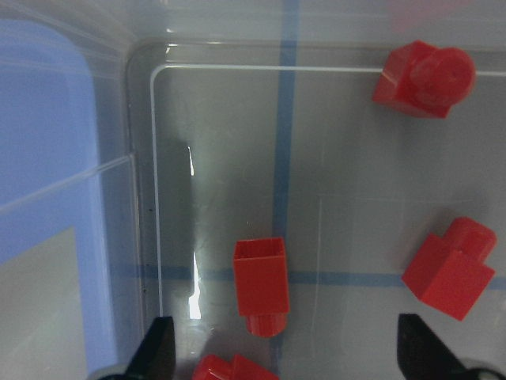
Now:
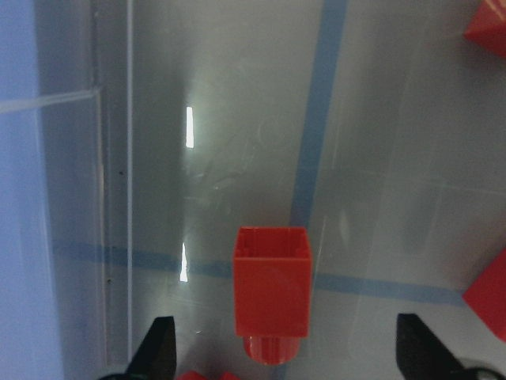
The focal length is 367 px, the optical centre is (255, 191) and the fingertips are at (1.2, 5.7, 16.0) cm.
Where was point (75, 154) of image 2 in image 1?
[121, 200]
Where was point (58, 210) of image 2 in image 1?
[112, 240]
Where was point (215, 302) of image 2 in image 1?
[224, 299]
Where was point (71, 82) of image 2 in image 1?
[117, 152]
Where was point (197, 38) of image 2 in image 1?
[197, 116]
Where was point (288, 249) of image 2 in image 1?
[271, 253]
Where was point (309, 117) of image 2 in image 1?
[277, 160]
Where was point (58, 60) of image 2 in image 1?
[109, 139]
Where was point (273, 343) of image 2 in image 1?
[267, 320]
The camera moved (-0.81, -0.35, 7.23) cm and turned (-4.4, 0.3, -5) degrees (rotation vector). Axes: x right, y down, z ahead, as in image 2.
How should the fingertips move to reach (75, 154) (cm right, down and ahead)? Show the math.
In image 1: (121, 200)
Lens distortion: small
Without the rotation = (121, 200) rotated by (4.4, -0.3, 5) degrees = (119, 160)
Parallax in x = 119 - 75 = 44 px
Pixels from centre = 119 - 255 = -136 px
Depth = (focal length * move right - pixels from centre * move ahead) / parallax = (367 * (-0.81) - (-136) * 7.23) / 44 = (-297.27 - (-983.28)) / 44 = 686.01 / 44 = 15.6 cm
Right of the camera = (x - centre x) * depth / focal length = (75 - 255) * 15.6 / 367 = -7.7 cm
Down from the camera = (y - centre y) * depth / focal length = (154 - 191) * 15.6 / 367 = -1.6 cm
From the fingertips = (right, down, depth) - fingertips = (-7.7, -1.6, 15.6) - (1.2, 5.7, 16.0) = (-8.9, -7.3, -0.4) cm
Would closing now pinch that exact spot? no
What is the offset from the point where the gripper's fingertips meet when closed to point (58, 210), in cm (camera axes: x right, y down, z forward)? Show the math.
In image 1: (112, 240)
Lens distortion: small
Without the rotation = (112, 240) rotated by (4.4, -0.3, 5) degrees = (108, 199)
Parallax in x = 108 - 58 = 50 px
Pixels from centre = 108 - 255 = -147 px
Depth = (focal length * move right - pixels from centre * move ahead) / parallax = (367 * (-0.81) - (-147) * 7.23) / 50 = (-297.27 - (-1062.81)) / 50 = 765.54 / 50 = 15.3 cm
Right of the camera = (x - centre x) * depth / focal length = (58 - 255) * 15.3 / 367 = -8.2 cm
Down from the camera = (y - centre y) * depth / focal length = (210 - 191) * 15.3 / 367 = 0.8 cm
From the fingertips = (right, down, depth) - fingertips = (-8.2, 0.8, 15.3) - (1.2, 5.7, 16.0) = (-9.4, -4.9, -0.7) cm
Would closing now pinch that exact spot? no
